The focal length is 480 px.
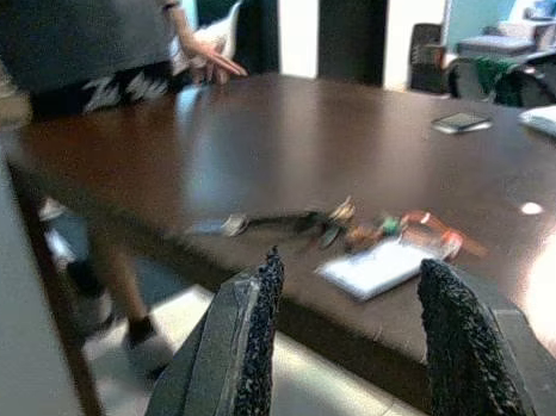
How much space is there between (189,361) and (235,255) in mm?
306

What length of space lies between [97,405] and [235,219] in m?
0.716

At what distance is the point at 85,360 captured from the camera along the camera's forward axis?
923mm

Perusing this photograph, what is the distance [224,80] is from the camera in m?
1.175

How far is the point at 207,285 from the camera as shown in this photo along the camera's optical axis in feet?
1.365

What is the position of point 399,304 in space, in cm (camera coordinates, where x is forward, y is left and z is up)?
(31.1, -7.9, -6.3)

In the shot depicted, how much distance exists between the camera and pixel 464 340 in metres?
0.083

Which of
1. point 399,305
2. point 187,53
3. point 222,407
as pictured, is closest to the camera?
point 222,407

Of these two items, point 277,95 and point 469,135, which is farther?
point 277,95

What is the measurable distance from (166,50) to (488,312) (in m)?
1.055

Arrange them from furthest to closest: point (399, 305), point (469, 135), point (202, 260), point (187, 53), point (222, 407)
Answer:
1. point (187, 53)
2. point (469, 135)
3. point (202, 260)
4. point (399, 305)
5. point (222, 407)

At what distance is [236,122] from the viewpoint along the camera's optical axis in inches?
32.99

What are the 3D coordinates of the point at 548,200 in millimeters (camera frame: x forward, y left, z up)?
(463, -266, 7)

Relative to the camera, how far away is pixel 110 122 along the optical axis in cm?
87.8

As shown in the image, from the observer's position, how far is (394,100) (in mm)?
963

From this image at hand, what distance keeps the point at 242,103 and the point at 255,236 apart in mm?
599

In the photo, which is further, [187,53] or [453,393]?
[187,53]

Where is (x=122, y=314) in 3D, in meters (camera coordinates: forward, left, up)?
(1.160, 0.366, -0.250)

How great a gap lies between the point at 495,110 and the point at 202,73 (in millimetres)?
652

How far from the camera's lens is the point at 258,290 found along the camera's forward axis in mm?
93

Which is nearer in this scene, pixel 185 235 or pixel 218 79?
pixel 185 235

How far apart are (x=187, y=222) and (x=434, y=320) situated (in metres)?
0.365

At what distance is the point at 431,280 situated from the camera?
0.346 feet
